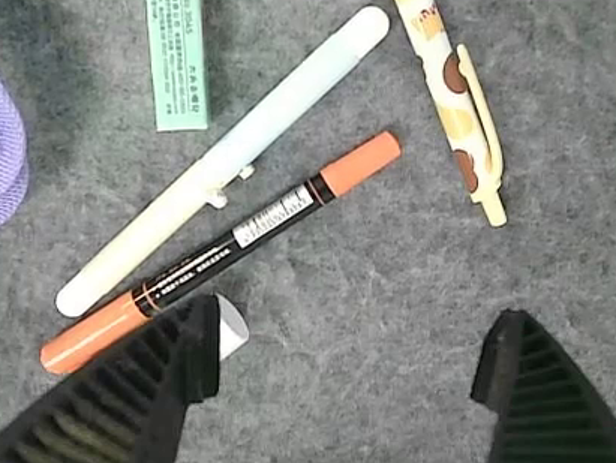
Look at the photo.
(1) depth of the point at [532, 47]
(in mm) Leave out the unit.
Solution: 216
(2) How far does the orange marker seen at [224, 252] lie from the point of view of this shot? (in mm) Leave out the unit.
Solution: 221
(3) What's the length of the vector from the orange marker seen at [224, 252] to the point at [544, 270]? (in mm) Leave out the unit.
Solution: 108
(4) Which one's nearer, the point at [526, 411] or the point at [96, 42]?
Solution: point at [526, 411]
(5) Which of these two is further from the camera: the point at [555, 77], the point at [194, 360]?
Solution: point at [555, 77]
(6) How much distance separates the camera from the point at [239, 421]? (in mm) Leave out the unit.
Solution: 243
